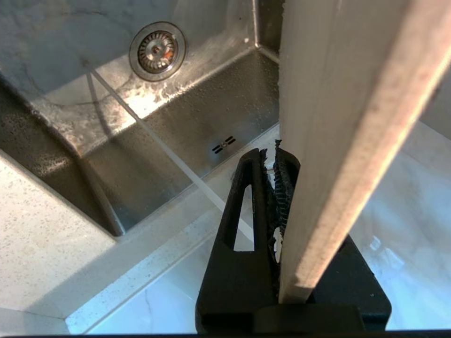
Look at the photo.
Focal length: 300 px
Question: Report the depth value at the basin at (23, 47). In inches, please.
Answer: About 16 inches.

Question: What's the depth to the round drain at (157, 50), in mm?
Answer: About 561 millimeters.

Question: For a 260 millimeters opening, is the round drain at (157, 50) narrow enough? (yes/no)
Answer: Yes.

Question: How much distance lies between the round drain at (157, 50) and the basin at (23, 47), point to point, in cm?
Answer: About 21 centimeters.

